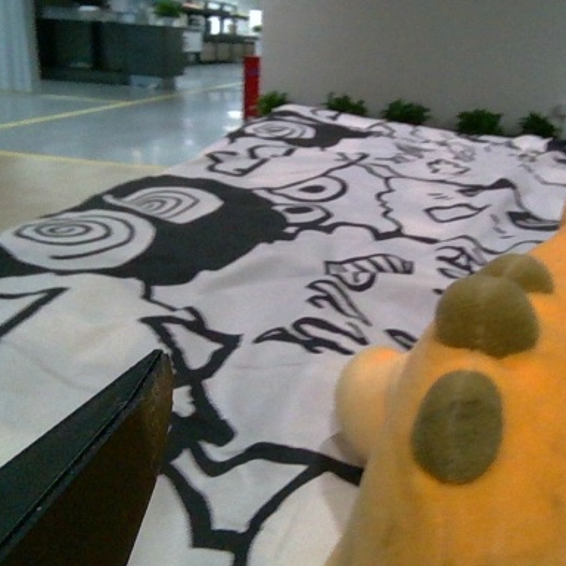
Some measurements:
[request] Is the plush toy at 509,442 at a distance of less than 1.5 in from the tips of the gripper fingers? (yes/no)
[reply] Yes.
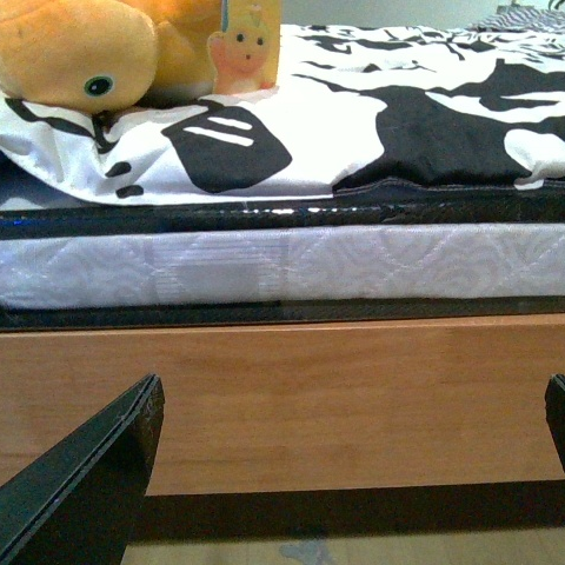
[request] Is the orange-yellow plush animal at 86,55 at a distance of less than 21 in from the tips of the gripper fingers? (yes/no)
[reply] Yes.
